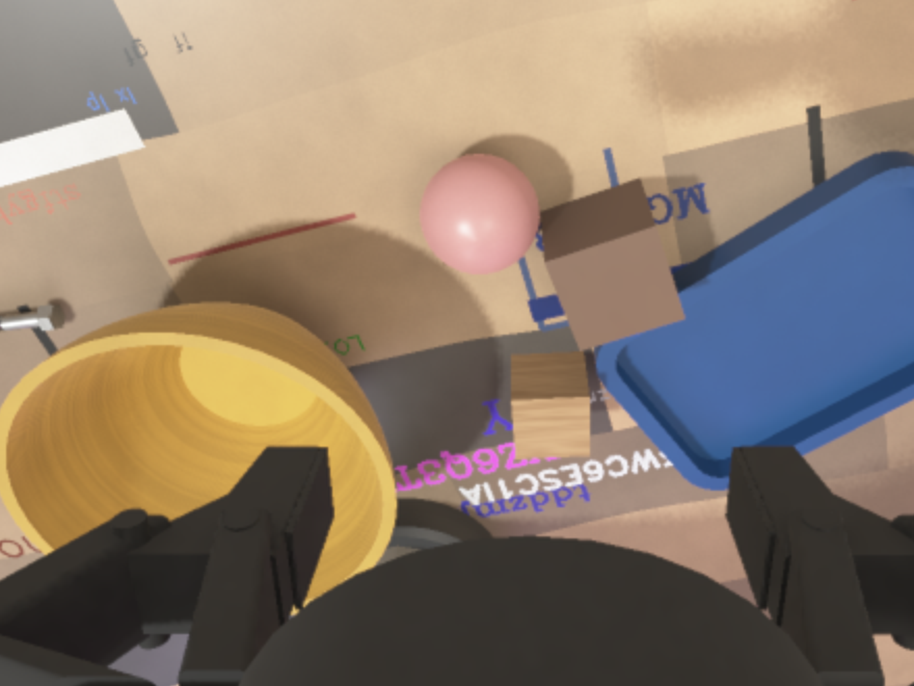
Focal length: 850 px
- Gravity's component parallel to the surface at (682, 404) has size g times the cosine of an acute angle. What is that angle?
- 90 deg
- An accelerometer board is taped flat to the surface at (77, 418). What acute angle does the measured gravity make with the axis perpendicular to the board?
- 64 deg
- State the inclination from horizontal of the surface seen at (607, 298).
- 0 deg
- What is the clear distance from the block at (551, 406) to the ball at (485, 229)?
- 5.3 cm
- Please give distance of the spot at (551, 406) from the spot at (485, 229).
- 8.3 cm
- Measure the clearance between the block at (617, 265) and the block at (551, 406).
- 2.7 cm
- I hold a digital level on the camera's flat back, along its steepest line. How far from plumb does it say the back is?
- 55 deg
